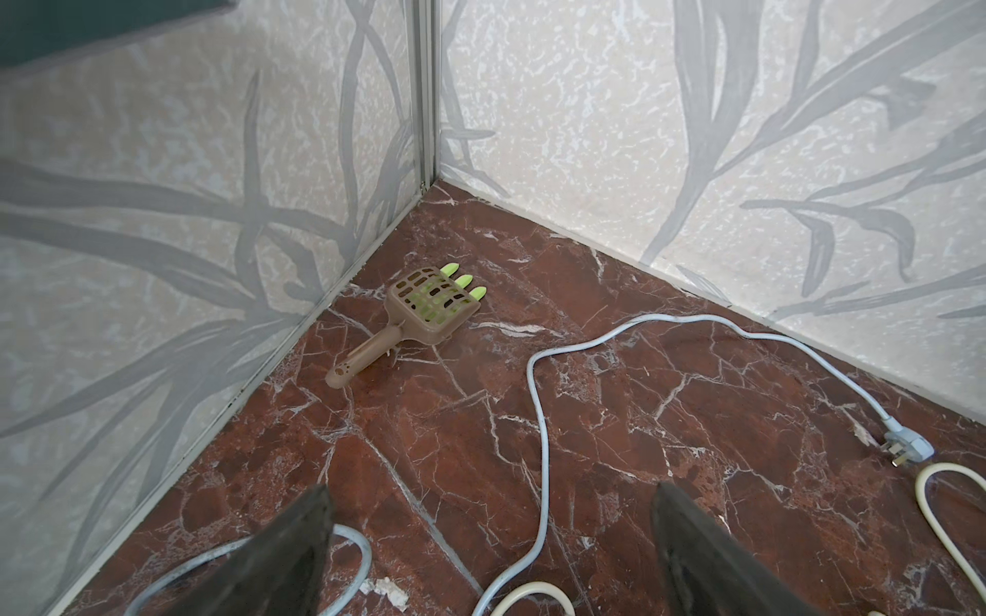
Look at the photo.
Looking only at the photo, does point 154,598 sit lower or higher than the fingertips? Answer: lower
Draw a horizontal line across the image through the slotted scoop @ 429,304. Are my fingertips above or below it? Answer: below
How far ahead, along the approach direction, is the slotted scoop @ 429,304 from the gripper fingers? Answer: 30.0 centimeters
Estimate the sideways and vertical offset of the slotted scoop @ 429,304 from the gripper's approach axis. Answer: left: 7.2 centimeters, then down: 9.3 centimeters
